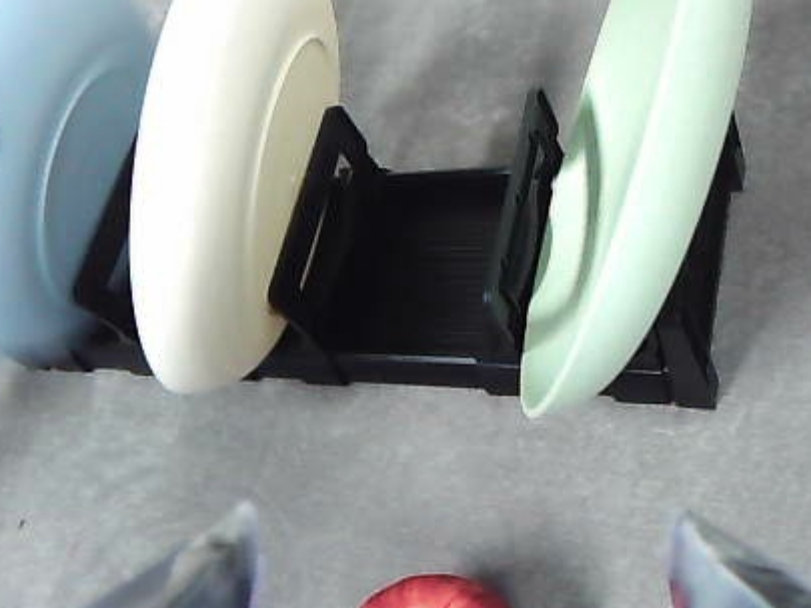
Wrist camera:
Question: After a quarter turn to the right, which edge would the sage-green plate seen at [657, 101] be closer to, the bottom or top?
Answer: bottom

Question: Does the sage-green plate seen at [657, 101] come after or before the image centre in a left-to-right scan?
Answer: after

